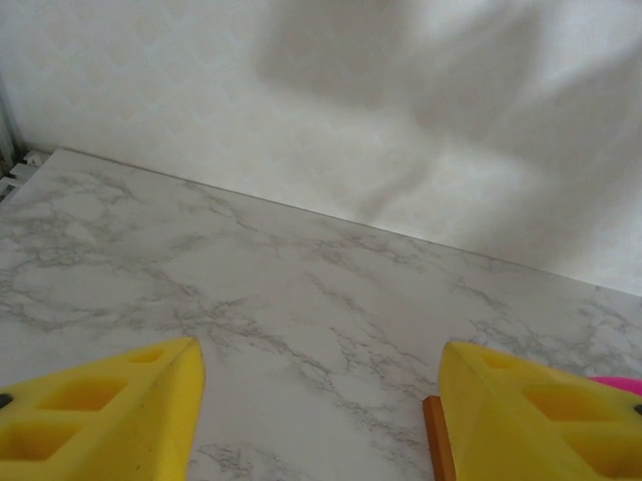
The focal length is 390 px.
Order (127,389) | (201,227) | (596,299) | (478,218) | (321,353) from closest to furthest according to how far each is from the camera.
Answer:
1. (127,389)
2. (321,353)
3. (201,227)
4. (478,218)
5. (596,299)

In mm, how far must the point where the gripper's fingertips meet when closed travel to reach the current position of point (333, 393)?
341

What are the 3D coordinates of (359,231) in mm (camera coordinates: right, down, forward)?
(59, -10, 579)

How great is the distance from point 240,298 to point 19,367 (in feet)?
0.691

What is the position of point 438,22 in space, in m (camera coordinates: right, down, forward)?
(0.115, -0.209, 0.377)

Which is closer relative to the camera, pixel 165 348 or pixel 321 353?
pixel 165 348

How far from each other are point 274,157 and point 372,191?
0.464 feet

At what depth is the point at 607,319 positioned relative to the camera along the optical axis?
0.606 m

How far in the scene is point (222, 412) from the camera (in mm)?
368

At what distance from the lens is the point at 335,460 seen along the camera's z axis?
14.44 inches

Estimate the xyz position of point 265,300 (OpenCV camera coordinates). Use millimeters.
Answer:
(-64, 72, 461)

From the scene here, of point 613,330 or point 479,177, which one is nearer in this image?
point 479,177

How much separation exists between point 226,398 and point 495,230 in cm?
43.8

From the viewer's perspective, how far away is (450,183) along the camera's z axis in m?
0.521

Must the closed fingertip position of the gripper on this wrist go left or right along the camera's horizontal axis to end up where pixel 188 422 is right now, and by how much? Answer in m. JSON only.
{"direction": "left", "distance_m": 0.030}

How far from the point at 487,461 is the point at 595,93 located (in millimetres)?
479

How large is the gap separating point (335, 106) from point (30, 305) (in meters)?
0.380

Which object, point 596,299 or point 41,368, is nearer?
point 41,368

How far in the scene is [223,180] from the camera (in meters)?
0.552

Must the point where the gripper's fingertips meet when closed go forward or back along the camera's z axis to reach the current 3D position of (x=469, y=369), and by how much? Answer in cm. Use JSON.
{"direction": "back", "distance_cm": 1.9}

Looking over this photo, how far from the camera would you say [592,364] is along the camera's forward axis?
0.534 metres

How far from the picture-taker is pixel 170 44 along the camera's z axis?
0.417m

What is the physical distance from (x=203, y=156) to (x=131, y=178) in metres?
0.101

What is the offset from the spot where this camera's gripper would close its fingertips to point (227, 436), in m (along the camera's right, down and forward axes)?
(-0.085, 0.151, 0.260)

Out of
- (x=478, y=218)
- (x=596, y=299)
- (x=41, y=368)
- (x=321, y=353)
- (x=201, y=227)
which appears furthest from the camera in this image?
(x=596, y=299)

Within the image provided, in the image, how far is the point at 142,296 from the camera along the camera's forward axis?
16.62 inches

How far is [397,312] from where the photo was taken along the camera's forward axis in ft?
1.647
